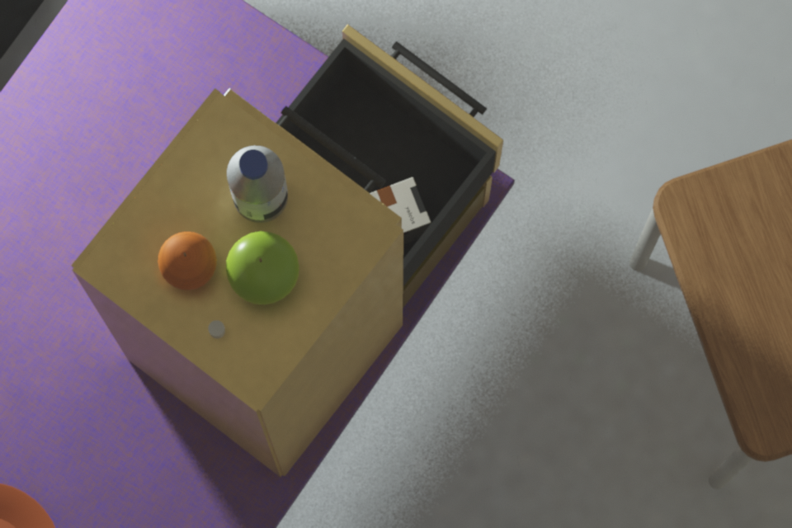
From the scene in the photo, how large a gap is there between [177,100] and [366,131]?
31.6 cm

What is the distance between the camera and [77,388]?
3.493m

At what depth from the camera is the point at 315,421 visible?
3.368 meters

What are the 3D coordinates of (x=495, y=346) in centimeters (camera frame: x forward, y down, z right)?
(429.7, 13.4, 16.3)

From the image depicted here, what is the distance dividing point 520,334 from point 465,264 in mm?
148

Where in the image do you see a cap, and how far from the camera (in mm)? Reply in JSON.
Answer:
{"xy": [216, 329], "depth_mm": 2875}

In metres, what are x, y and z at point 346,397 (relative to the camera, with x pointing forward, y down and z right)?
(3.488, 0.177, -0.066)

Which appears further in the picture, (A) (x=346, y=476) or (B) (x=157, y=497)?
(A) (x=346, y=476)

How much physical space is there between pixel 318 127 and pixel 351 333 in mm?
389

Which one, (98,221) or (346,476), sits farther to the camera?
(346,476)

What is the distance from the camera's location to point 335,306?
2895 millimetres

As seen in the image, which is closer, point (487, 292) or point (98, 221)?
point (98, 221)

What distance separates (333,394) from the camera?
10.995 ft

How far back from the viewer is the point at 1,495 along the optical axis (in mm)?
3450

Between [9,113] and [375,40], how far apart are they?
981 mm

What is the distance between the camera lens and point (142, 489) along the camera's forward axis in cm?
346.7

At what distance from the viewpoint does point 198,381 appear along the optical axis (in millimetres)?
3043

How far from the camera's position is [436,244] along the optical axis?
3407mm
